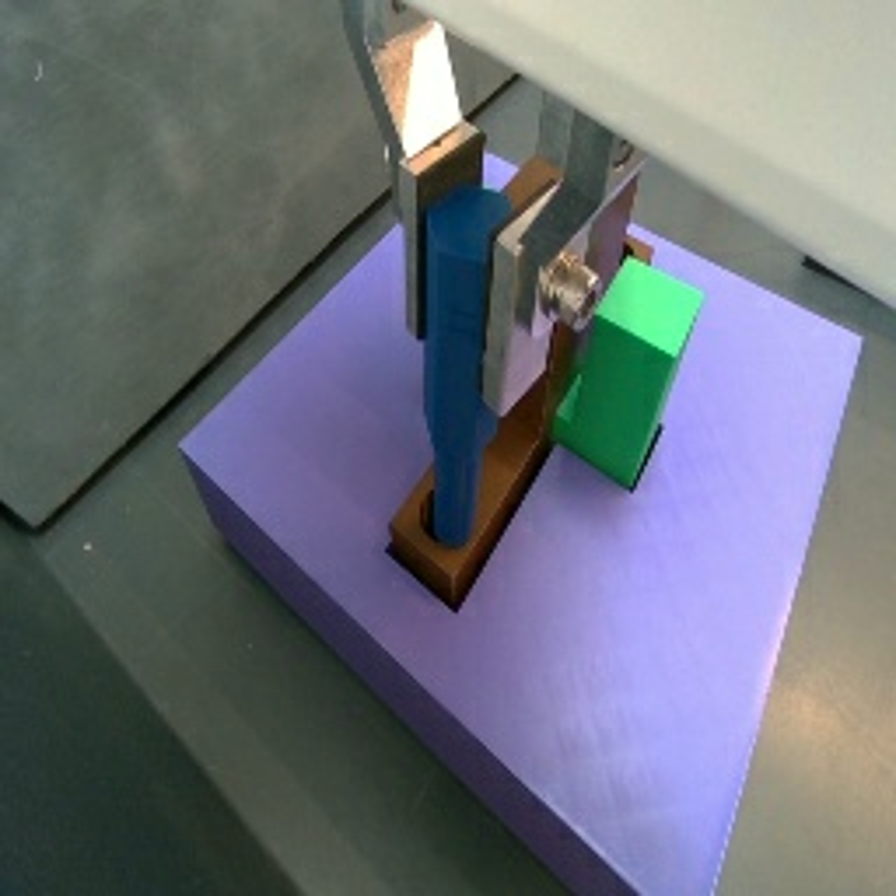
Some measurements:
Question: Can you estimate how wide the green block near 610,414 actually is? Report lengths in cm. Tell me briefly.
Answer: 3.1 cm

